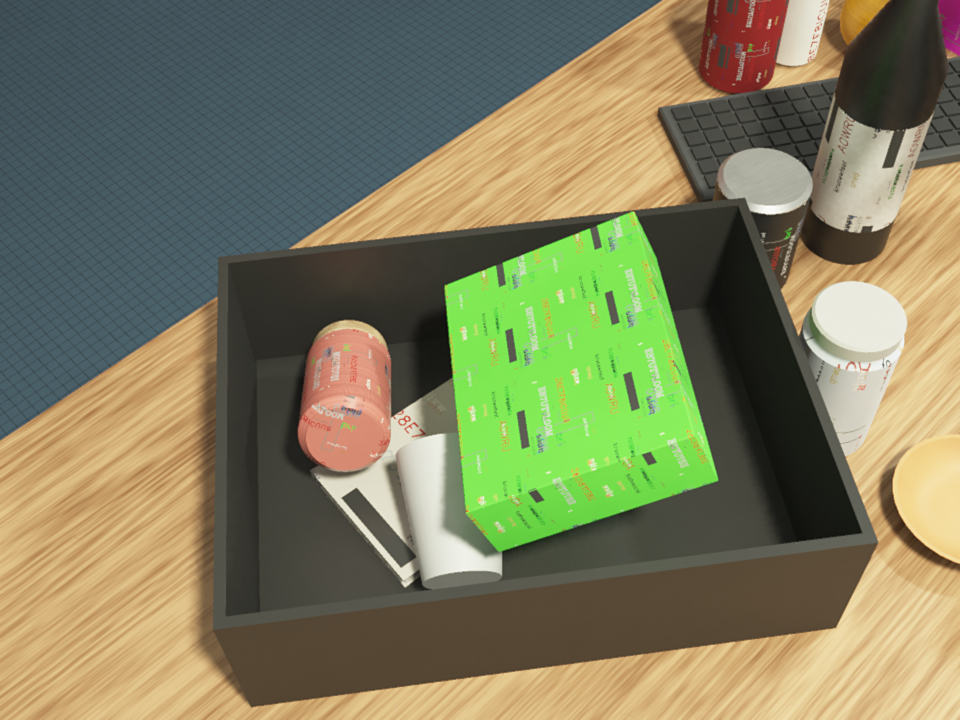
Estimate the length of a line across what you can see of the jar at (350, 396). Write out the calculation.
Actual span ≈ 6.2 cm
Endpoints: (302, 396), (390, 396)
Span in pixels = 390 - 302 = 88 px
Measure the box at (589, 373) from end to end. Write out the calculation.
Actual span ≈ 15.0 cm
Endpoints: (457, 416), (680, 345)
Span in pixels = √((680 - 457)² + (416 - 345)²) = 234 px
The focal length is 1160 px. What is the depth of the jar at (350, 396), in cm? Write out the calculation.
Distance = focal length · actual span / span in pixels = 1160 · 6.2 / 88 = 81.7 cm
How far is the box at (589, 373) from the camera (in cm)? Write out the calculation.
Distance = focal length · actual span / span in pixels = 1160 · 15.0 / 234 = 74.4 cm
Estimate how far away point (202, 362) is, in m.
0.951
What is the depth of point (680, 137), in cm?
108.2
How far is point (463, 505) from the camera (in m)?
0.778
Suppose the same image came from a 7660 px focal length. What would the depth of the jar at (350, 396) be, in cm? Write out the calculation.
Distance = focal length · actual span / span in pixels = 7660 · 6.2 / 88 = 539.7 cm
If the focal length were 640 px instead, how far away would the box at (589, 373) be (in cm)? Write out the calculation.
Distance = focal length · actual span / span in pixels = 640 · 15.0 / 234 = 41.0 cm
